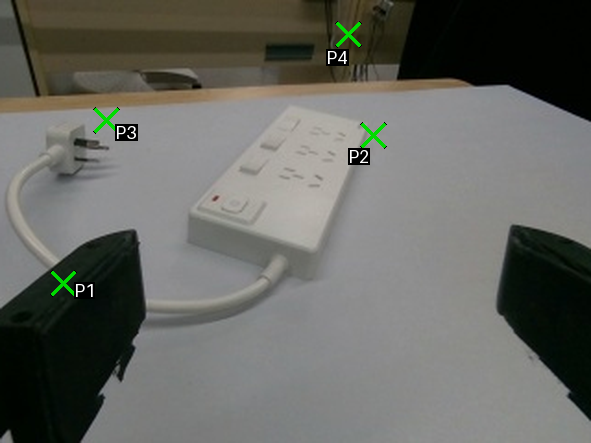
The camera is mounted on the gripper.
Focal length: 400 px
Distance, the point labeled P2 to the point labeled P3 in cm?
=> 28.2 cm
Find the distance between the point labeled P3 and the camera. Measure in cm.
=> 39.3 cm
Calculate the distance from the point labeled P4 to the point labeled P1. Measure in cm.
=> 177.2 cm
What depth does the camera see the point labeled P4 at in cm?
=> 164.1 cm
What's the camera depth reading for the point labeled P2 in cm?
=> 44.8 cm
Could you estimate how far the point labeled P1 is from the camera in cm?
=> 6.7 cm
